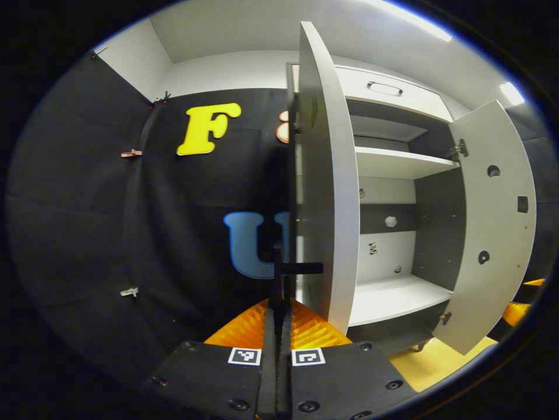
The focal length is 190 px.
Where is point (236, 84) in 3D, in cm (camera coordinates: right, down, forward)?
(-24.3, -80.5, 80.6)

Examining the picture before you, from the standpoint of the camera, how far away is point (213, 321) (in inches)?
26.67

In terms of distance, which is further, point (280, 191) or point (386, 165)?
point (280, 191)

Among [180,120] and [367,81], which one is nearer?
[367,81]

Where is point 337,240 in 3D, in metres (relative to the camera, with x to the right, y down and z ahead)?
(0.034, 0.021, 0.105)

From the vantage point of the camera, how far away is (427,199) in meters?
0.534

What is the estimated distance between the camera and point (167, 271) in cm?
66.9

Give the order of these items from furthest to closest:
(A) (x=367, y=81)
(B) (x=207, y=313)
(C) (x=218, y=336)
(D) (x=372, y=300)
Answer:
(B) (x=207, y=313) → (D) (x=372, y=300) → (A) (x=367, y=81) → (C) (x=218, y=336)

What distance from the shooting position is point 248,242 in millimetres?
707

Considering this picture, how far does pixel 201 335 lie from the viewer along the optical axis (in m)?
0.660

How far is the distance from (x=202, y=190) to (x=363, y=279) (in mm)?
757

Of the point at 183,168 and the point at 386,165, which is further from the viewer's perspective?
the point at 183,168

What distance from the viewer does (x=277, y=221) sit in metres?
0.720

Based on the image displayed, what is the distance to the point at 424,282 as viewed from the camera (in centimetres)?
48.8

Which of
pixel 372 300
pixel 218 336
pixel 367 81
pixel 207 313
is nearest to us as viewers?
pixel 218 336

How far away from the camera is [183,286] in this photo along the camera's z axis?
0.672m

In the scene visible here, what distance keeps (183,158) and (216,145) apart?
0.161 m

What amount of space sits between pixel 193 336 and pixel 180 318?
141 millimetres

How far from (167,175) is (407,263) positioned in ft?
3.652

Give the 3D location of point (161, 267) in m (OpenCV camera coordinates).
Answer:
(-0.521, 0.284, 0.663)

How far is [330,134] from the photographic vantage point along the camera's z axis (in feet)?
0.357

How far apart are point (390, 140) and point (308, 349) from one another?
2.684ft

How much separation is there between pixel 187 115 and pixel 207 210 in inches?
22.32
